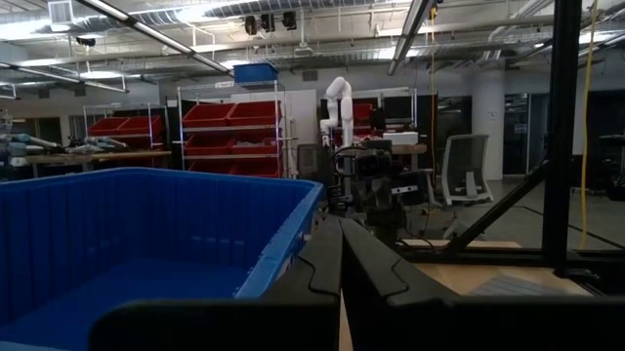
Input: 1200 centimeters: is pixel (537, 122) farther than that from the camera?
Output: no
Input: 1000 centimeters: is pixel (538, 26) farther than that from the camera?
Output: no
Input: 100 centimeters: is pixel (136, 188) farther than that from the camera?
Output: no
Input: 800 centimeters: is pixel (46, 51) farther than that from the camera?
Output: no
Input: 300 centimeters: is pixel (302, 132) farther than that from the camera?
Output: yes
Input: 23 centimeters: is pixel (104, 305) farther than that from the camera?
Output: yes
